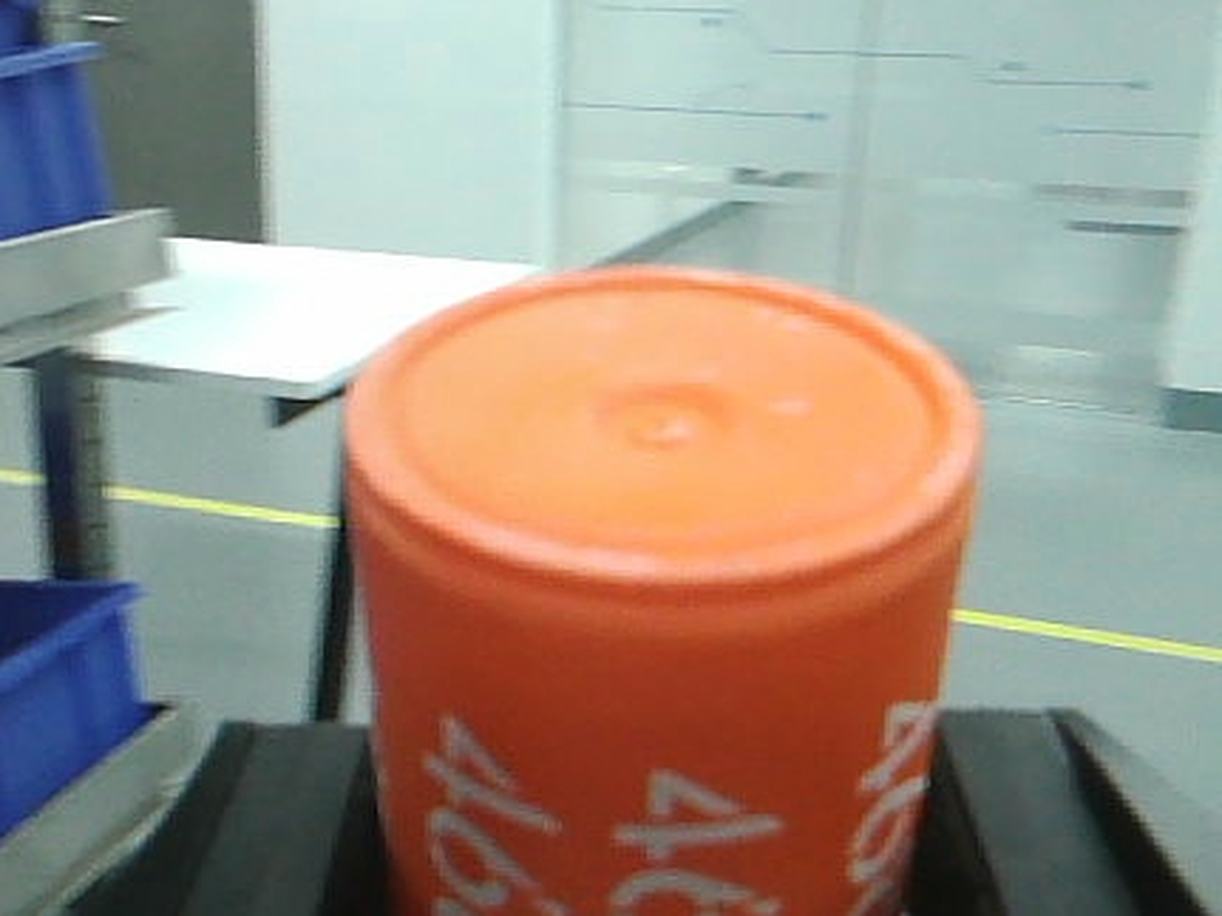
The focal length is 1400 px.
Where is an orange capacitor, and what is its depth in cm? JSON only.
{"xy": [656, 701], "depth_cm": 7.9}
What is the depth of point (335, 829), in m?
0.10
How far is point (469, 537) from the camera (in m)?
0.08
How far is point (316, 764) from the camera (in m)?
0.10
